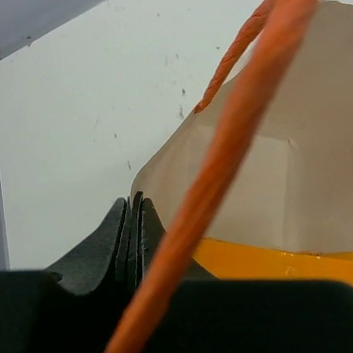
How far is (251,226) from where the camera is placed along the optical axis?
381 millimetres

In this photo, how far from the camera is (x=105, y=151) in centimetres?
49.3

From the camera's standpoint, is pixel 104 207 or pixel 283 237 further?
pixel 104 207

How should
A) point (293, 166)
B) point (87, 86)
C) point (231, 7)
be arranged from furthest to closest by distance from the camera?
point (87, 86), point (231, 7), point (293, 166)

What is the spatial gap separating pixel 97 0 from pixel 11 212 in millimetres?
352

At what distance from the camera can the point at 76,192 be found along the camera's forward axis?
49.5 cm

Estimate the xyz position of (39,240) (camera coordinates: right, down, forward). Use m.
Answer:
(-0.190, 0.089, 0.501)

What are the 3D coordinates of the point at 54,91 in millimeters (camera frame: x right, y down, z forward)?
(-187, -130, 549)

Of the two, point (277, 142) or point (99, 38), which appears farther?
point (99, 38)

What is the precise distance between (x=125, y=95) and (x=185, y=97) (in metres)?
0.088

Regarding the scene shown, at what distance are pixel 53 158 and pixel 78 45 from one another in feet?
0.595

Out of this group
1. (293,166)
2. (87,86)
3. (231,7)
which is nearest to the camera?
(293,166)

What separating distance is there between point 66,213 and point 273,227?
27.1 cm

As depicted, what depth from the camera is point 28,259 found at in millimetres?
499

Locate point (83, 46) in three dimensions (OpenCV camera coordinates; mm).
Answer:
(-142, -200, 548)

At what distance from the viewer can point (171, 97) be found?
476 mm

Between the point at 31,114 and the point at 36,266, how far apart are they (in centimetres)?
22.9

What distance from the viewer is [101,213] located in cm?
47.5

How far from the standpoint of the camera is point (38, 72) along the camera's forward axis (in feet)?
1.866

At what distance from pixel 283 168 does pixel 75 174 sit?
27.6cm

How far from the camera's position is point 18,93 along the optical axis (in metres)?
0.574

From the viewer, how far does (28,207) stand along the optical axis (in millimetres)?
519

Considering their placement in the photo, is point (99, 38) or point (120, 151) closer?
point (120, 151)
